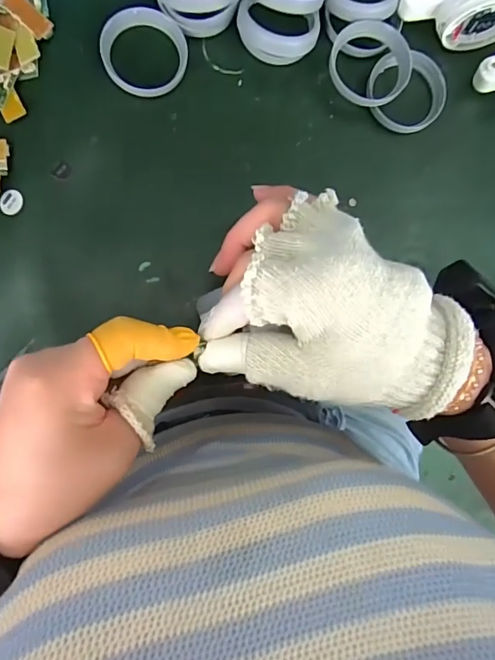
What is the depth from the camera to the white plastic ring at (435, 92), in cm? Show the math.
Opposite edges: (410, 49), (410, 133)
Physical span across the line of sight ≈ 6.3 cm
Span in pixels = 133 - 49 = 84 px
Focal length ≈ 470 px
Distance from the camera = focal length · physical span / span in pixels = 470 · 6.3 / 84 = 35.2 cm
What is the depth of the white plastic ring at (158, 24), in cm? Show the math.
Opposite edges: (143, 6), (143, 97)
Physical span across the line of sight ≈ 6.5 cm
Span in pixels = 97 - 6 = 91 px
Distance from the camera = focal length · physical span / span in pixels = 470 · 6.5 / 91 = 33.6 cm
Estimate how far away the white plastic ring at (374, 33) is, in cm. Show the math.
Opposite edges: (370, 20), (370, 108)
Physical span across the line of sight ≈ 6.5 cm
Span in pixels = 108 - 20 = 88 px
Distance from the camera = focal length · physical span / span in pixels = 470 · 6.5 / 88 = 34.7 cm
